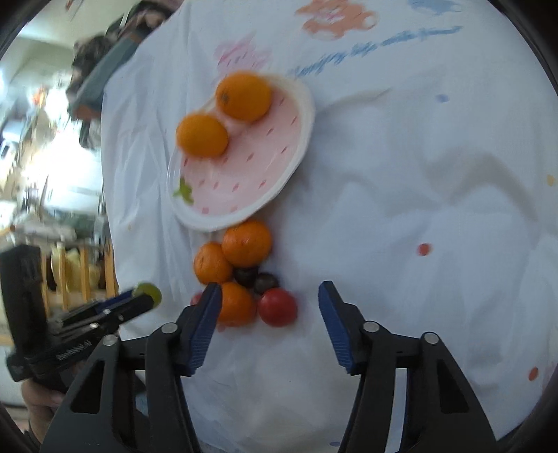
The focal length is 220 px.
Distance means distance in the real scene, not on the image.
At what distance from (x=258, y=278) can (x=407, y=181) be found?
0.477ft

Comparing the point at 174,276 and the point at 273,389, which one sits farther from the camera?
the point at 174,276

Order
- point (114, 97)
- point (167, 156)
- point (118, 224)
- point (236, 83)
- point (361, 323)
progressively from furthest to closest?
1. point (114, 97)
2. point (118, 224)
3. point (167, 156)
4. point (236, 83)
5. point (361, 323)

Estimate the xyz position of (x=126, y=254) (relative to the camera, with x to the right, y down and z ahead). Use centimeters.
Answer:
(-23.6, 3.7, 29.4)

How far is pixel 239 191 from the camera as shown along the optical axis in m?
0.220

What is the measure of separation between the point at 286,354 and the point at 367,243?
0.110 metres

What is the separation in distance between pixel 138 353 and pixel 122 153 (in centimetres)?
46.2

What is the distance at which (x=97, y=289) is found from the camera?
130.6 centimetres

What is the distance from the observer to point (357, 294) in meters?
0.141

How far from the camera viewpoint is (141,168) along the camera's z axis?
30.8 cm

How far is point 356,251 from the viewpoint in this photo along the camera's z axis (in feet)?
0.484

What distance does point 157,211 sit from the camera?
10.63 inches

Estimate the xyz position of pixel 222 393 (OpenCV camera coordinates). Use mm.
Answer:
(-49, 165, 171)

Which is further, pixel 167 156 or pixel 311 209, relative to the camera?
pixel 167 156

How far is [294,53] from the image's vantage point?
0.200 metres

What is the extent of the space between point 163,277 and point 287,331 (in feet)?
0.574

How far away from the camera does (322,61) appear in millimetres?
179

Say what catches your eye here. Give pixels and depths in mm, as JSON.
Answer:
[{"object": "red fruit", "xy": [278, 307], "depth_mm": 155}, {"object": "plate", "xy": [279, 188], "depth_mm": 164}, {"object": "mandarin", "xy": [234, 304], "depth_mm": 172}]
